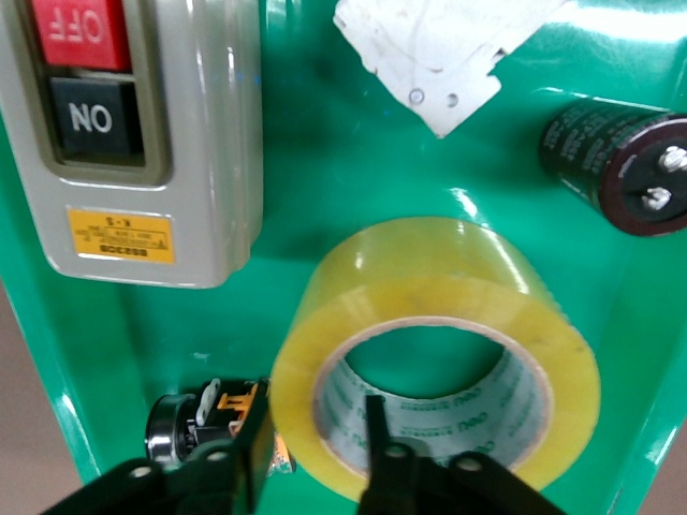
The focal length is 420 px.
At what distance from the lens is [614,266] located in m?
0.16

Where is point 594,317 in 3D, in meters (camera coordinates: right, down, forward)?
(0.103, 0.023, 0.172)

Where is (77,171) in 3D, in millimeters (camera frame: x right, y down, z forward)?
(-71, -24, 110)

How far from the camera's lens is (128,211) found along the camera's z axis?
115 millimetres

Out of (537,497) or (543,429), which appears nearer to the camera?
(537,497)

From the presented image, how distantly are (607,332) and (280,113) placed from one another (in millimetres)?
158

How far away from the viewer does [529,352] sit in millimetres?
120

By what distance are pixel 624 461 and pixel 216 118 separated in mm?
204

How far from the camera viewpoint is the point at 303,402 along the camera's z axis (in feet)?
0.46

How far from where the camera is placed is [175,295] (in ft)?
0.61

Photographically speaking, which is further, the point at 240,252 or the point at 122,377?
the point at 122,377

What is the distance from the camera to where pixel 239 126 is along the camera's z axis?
12.2 centimetres

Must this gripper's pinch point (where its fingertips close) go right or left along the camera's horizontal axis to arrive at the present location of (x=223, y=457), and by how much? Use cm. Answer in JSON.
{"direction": "left", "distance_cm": 2.4}

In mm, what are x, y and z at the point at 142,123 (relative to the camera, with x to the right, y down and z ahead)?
(-51, -34, 103)

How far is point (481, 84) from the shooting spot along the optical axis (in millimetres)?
108

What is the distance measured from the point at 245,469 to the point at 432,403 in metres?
0.10

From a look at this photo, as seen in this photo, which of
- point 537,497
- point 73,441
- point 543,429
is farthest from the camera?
point 73,441

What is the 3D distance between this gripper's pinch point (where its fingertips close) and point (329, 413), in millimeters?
9

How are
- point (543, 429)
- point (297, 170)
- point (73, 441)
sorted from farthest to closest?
point (73, 441)
point (297, 170)
point (543, 429)

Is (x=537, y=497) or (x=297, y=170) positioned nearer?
(x=537, y=497)

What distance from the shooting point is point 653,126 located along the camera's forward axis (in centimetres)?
9.5

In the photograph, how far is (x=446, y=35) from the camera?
10.3 cm

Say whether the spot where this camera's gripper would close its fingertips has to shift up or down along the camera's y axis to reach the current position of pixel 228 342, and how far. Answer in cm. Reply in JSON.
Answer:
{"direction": "up", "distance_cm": 2.4}

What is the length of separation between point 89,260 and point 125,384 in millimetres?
101

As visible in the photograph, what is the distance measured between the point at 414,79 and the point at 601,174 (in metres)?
0.05

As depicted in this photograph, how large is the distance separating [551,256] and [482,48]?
9.1 centimetres

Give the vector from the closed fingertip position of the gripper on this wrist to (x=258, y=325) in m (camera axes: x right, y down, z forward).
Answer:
(-0.030, -0.033, 0.026)
